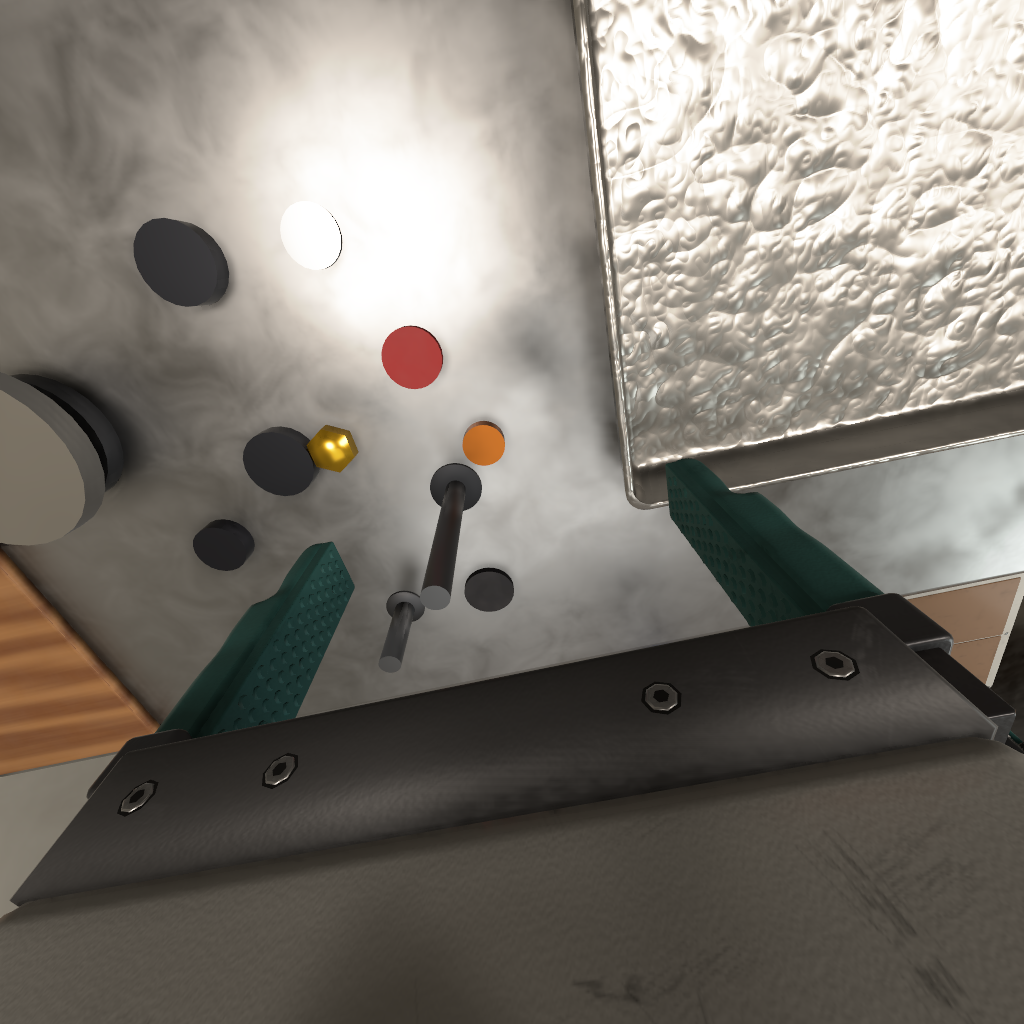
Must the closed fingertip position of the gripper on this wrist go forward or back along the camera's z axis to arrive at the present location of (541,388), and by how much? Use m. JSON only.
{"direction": "forward", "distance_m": 0.266}

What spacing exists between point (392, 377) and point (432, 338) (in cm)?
4.9

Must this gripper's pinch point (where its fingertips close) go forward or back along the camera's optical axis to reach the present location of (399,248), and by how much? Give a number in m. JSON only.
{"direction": "forward", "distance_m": 0.212}

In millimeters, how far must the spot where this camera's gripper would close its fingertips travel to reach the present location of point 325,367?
328

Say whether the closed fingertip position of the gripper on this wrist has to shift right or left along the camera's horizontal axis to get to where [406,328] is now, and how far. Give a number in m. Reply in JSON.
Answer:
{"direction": "left", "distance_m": 0.085}

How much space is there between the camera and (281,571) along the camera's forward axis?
50.1cm

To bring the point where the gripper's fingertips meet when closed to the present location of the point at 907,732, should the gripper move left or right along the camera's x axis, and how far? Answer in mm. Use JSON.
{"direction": "right", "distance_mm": 44}

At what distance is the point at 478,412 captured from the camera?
42.7cm

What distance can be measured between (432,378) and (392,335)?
0.047 metres

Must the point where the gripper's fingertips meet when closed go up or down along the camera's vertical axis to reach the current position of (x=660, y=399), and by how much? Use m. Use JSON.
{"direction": "up", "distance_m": 0.110}

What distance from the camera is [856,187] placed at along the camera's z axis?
0.350 meters

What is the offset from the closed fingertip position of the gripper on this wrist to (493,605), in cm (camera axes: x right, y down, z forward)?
(-1.8, 10.2, 36.9)

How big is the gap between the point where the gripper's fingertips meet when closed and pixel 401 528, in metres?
0.348

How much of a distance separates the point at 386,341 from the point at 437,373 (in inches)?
1.93

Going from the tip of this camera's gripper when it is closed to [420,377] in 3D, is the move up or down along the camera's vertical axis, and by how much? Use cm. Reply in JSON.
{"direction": "up", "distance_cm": 12.4}

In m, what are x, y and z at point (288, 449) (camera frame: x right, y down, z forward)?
(-0.206, -0.058, 0.419)

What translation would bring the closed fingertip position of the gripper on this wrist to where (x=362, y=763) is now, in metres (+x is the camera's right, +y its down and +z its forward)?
(-0.015, 0.027, -0.095)

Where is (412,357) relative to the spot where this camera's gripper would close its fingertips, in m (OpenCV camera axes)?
(-0.082, -0.139, 0.241)

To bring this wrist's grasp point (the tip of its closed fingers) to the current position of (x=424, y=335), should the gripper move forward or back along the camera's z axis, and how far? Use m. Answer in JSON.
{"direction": "forward", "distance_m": 0.233}

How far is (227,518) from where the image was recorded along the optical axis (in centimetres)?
46.9
